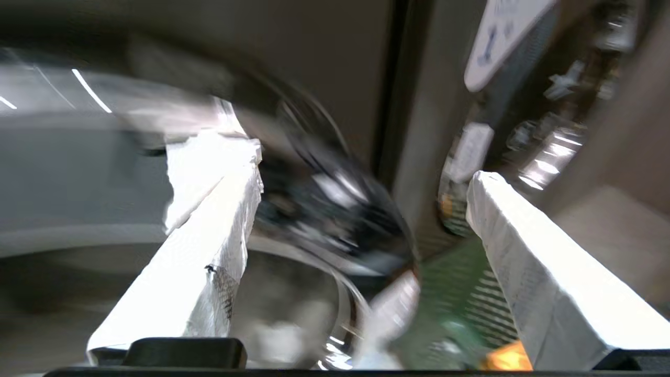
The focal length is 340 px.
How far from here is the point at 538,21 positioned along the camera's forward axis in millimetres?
402

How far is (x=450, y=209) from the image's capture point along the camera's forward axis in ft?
1.92

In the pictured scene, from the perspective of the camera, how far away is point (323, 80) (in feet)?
0.91

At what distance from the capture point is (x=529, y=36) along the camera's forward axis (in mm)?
410

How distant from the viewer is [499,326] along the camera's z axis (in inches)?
30.22

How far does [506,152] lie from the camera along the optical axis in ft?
1.91

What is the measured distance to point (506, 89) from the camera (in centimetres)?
45.2

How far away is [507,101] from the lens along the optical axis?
474mm
